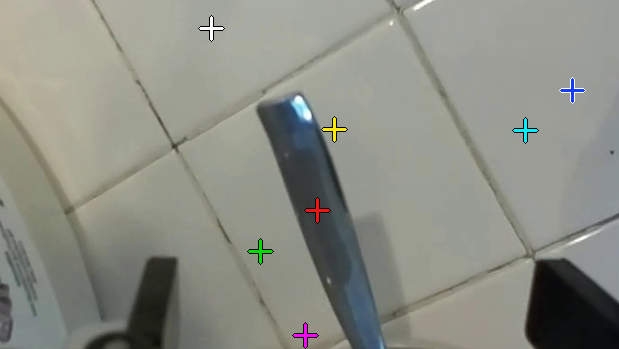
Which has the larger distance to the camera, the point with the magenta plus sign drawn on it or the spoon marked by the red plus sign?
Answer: the point with the magenta plus sign drawn on it
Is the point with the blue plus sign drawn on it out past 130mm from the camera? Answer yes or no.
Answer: yes
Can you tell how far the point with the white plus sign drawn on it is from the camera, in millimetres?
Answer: 286mm
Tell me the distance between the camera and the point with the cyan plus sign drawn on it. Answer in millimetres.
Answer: 270mm
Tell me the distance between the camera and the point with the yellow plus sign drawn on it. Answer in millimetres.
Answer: 283mm
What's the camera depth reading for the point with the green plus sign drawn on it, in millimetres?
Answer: 295mm
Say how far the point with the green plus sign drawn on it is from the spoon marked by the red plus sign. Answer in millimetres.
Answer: 102mm
